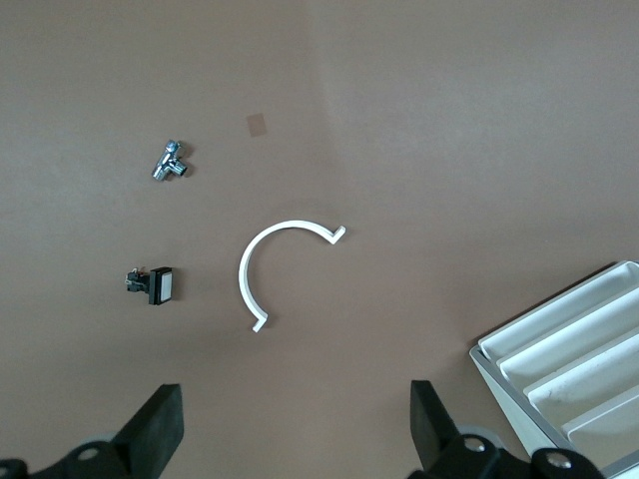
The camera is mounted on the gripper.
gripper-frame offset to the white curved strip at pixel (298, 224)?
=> 2.5 centimeters to the left; 5.6 centimeters up; 39.4 centimeters forward
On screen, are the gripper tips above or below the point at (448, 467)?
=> above
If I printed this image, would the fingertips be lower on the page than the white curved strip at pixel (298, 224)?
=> yes
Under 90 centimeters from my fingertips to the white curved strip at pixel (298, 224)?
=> yes
